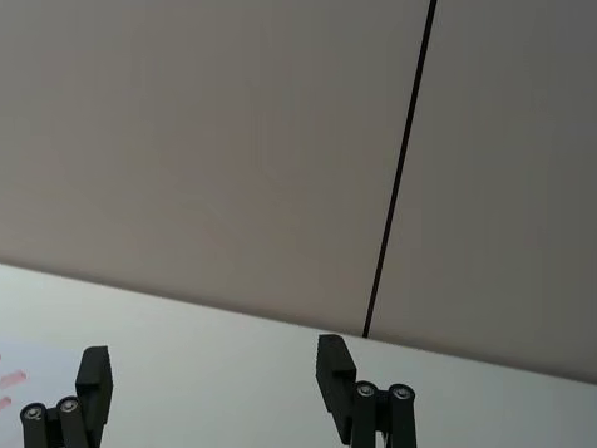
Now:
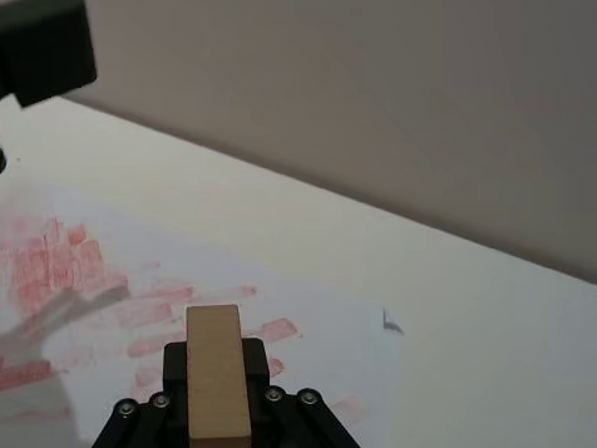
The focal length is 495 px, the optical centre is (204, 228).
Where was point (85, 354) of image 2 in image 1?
out of view
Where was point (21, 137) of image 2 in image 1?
out of view
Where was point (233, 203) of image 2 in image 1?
out of view
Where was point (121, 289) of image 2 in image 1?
out of view
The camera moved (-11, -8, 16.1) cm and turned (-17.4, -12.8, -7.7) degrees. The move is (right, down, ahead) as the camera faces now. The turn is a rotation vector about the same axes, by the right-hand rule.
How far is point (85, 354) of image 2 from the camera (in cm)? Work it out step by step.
Same point in image 1: out of view, so can't triangulate
Depth ≈ 27.6 cm
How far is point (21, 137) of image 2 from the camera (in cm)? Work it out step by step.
Same point in image 1: out of view, so can't triangulate
Depth ≈ 41.0 cm
